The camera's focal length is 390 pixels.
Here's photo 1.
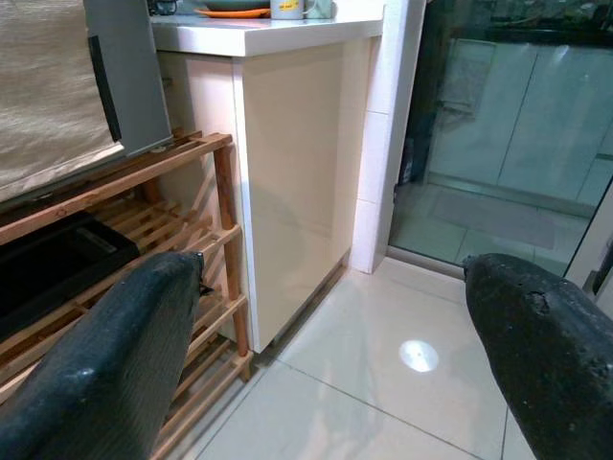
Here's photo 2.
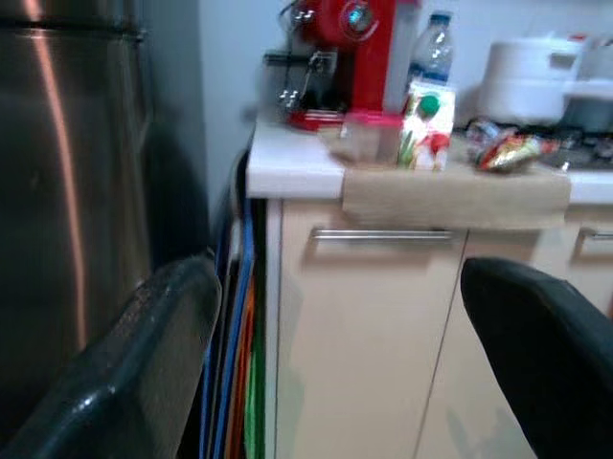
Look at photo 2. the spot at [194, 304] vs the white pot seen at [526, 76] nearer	the spot at [194, 304]
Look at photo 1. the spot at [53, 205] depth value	0.443 metres
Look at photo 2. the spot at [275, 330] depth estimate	0.653 metres
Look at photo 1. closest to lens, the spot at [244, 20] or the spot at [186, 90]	the spot at [186, 90]
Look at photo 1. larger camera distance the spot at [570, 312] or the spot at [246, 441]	the spot at [246, 441]
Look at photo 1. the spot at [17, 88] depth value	0.388 metres
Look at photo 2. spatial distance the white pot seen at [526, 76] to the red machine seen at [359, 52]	0.352 metres
